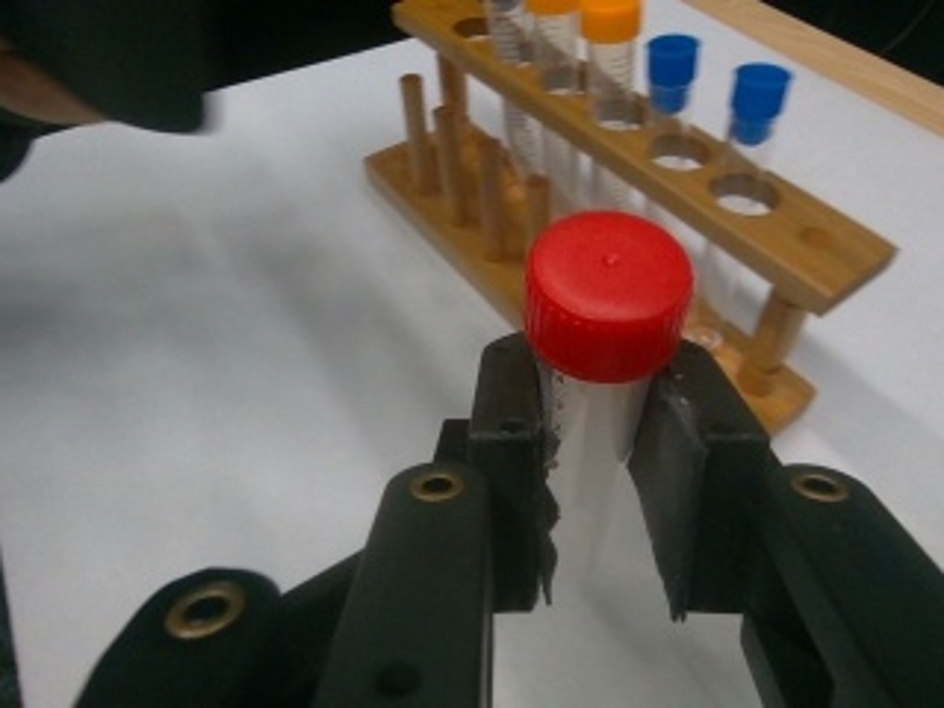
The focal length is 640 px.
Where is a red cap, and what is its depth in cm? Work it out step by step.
Location: (609, 293)
Edges: (609, 213), (609, 382)
Size in the image = 382 − 213 = 169 px
Real size ≈ 1.9 cm
Distance from the camera = focal length × real size / size in the image = 640 × 1.9 / 169 = 7.2 cm
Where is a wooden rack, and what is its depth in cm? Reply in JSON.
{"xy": [443, 172], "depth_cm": 28.1}
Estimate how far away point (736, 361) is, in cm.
25.1
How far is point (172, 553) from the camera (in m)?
0.22
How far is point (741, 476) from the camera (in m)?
0.07
